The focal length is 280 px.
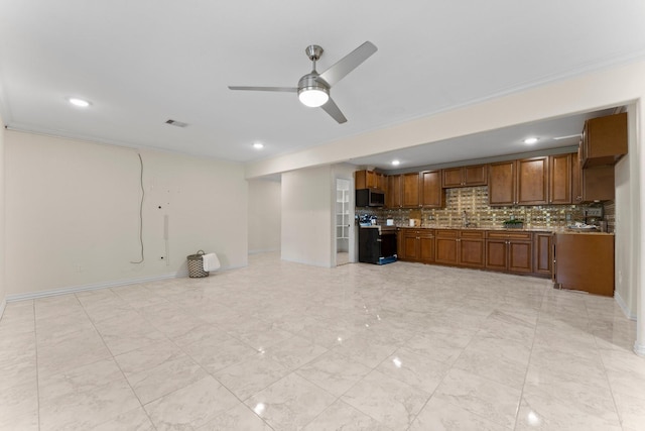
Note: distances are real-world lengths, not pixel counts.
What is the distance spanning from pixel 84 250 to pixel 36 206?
0.88 m

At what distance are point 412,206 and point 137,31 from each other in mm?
6390

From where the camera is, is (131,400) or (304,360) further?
(304,360)

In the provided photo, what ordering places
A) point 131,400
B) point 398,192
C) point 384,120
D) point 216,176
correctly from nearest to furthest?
1. point 131,400
2. point 384,120
3. point 216,176
4. point 398,192

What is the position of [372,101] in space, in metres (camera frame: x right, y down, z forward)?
(0.57, -1.30, 3.15)

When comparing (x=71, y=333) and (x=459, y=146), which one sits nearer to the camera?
(x=71, y=333)

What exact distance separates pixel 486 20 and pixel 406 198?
548 centimetres

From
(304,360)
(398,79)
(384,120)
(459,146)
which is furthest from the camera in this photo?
(459,146)

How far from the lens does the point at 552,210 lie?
5457 mm

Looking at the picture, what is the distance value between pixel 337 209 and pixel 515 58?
464 centimetres

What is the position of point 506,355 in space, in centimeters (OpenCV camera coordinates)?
(153, 116, 230)

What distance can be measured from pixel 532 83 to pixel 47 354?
199 inches

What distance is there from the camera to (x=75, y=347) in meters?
2.50

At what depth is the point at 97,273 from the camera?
4559 mm

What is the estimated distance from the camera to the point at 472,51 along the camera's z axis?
7.35 feet

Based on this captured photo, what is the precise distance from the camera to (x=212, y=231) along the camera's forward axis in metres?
6.03

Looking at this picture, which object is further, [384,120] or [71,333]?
[384,120]

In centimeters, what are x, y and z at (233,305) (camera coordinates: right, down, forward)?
(-118, 118, 364)

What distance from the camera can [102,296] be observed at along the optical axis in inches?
163

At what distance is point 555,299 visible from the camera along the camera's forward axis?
3842mm

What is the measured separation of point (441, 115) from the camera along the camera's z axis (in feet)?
11.1

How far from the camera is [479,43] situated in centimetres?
213

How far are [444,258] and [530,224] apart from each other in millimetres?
1803
